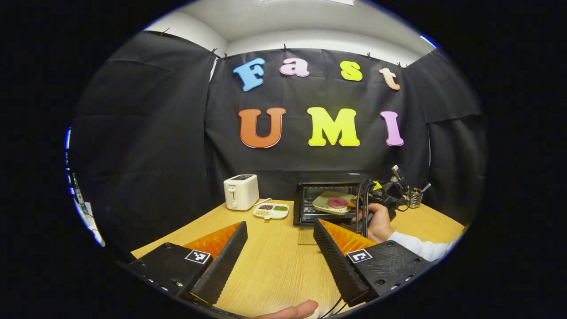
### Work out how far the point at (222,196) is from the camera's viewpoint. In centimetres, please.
90.3 cm

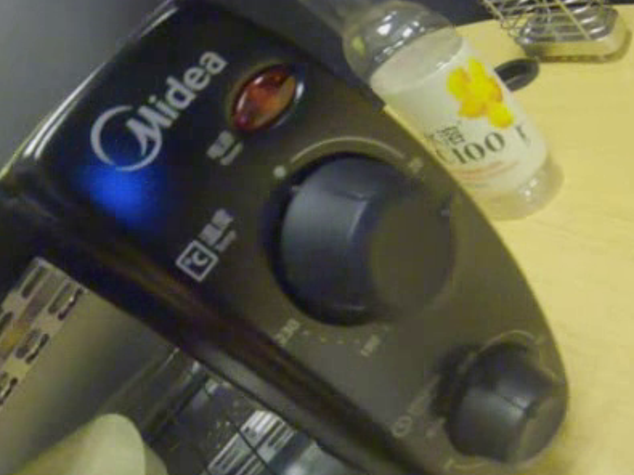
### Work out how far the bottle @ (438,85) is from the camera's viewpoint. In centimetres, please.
24.4 cm

